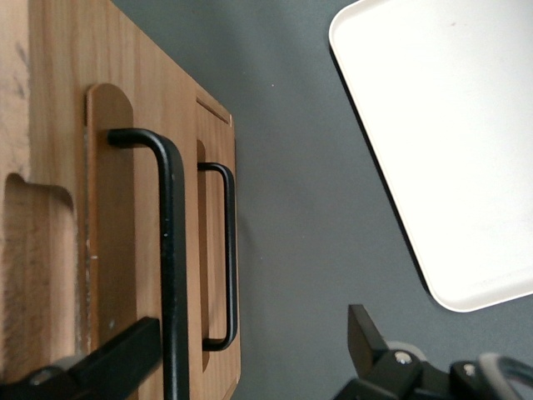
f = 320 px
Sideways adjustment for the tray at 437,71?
0.202 meters right, approximately.
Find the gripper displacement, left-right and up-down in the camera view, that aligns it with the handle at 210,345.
About 0.044 meters left and 0.092 meters down.
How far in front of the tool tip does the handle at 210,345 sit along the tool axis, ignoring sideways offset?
It's 0.119 meters.
